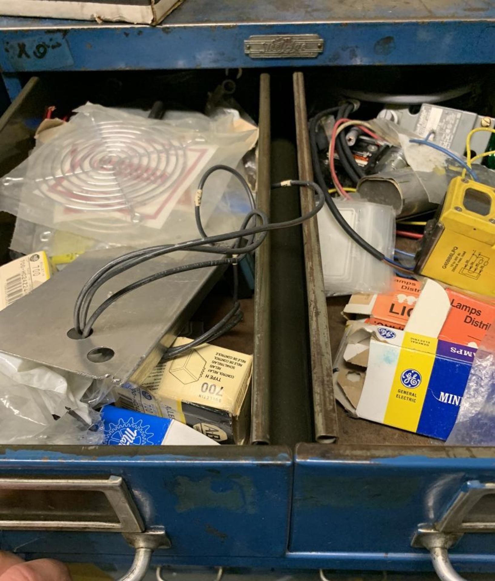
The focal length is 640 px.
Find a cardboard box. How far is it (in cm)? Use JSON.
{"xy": [416, 370], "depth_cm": 47.6}
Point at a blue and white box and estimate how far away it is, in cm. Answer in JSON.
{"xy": [148, 430], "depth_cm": 41.1}
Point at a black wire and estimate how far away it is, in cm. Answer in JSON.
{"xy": [187, 245], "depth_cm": 42.6}
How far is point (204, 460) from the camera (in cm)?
33.0
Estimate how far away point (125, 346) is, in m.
0.410
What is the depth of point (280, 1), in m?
0.578
